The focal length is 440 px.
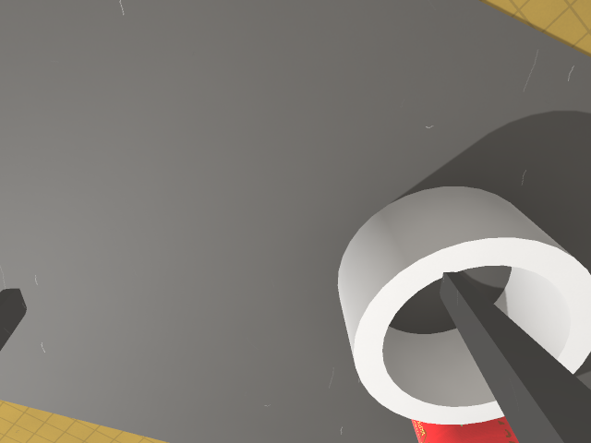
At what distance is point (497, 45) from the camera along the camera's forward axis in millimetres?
178

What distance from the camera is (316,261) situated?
8.66 inches

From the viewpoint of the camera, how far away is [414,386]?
0.676ft

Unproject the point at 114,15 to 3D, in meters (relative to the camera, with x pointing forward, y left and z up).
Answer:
(0.164, 0.069, 0.079)

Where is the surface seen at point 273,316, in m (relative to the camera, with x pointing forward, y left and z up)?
(0.234, 0.012, -0.051)

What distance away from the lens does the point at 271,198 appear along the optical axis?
7.99 inches

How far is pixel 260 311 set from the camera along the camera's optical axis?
23.3cm

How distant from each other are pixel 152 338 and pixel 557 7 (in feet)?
0.79

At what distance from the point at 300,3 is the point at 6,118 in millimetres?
131

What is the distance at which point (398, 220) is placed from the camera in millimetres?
193

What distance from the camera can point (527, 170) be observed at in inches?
8.00

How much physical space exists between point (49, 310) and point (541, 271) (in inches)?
9.09

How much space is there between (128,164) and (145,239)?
0.04 meters

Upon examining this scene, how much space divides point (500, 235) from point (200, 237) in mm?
129

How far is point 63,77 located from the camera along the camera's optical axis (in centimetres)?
17.3

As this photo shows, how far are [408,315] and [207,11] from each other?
0.579 feet

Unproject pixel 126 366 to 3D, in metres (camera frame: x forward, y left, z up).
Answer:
(0.246, 0.097, -0.083)

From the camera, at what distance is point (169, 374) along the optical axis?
0.821 feet
